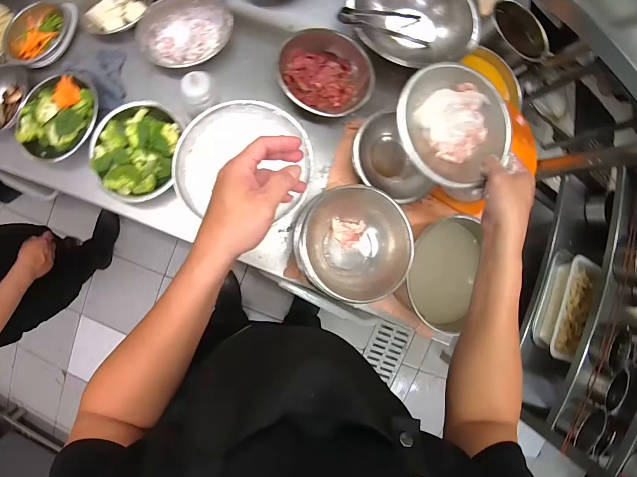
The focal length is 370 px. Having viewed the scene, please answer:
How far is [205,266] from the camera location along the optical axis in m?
0.327

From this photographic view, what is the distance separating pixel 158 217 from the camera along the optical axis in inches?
24.61

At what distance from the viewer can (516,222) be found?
1.291 feet

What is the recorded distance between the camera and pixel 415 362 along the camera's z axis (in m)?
1.792

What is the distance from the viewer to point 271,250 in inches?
25.61

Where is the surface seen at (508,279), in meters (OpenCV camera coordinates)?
(0.232, 0.043, 0.402)

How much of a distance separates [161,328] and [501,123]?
47.9 cm

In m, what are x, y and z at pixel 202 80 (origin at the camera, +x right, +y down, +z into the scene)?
(-0.149, -0.220, 0.456)

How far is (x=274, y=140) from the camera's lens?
36.7cm

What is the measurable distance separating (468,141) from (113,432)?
55.1cm

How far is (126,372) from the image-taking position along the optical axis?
1.066 feet

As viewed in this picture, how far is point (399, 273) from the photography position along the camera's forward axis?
58.9cm

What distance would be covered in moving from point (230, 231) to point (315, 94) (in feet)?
1.369

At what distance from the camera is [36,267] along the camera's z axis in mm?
607

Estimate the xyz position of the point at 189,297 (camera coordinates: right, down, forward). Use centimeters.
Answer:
(-12.0, 5.5, 32.8)
